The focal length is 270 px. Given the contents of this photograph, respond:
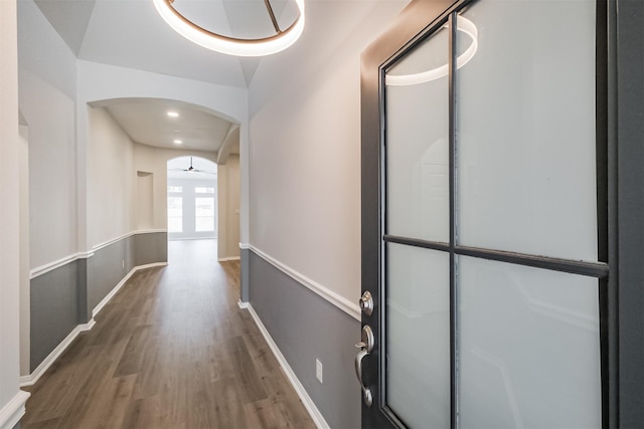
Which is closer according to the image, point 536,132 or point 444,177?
point 536,132

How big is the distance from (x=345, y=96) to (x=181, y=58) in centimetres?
264

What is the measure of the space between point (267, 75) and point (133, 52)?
154 centimetres

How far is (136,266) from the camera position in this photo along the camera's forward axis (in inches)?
232

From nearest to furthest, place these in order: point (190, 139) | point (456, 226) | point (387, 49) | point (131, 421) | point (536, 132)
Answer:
point (536, 132) < point (456, 226) < point (387, 49) < point (131, 421) < point (190, 139)

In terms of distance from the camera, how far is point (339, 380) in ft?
4.69

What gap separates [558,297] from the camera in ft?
1.62

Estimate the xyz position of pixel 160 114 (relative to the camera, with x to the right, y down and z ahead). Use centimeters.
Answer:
(-255, -159, 428)

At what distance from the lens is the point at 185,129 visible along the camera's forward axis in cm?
506

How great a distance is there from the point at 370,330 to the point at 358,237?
17.9 inches

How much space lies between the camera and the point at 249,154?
11.7 ft

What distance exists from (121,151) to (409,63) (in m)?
5.61

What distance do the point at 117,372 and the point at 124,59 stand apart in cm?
313

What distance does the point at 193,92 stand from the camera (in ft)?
11.0

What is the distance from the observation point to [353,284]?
1.30 metres

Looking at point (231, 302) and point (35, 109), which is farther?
point (231, 302)

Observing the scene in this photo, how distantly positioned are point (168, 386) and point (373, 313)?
2025 millimetres

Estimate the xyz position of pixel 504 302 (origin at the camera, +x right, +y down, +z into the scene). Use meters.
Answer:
(0.39, 0.19, 0.58)

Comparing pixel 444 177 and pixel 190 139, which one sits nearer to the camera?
pixel 444 177

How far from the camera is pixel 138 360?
2424 mm

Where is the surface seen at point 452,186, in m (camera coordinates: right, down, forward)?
(0.32, -0.07, 0.66)

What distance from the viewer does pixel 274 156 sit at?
8.29 ft

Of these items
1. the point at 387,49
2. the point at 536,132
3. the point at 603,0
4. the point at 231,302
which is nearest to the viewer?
the point at 603,0
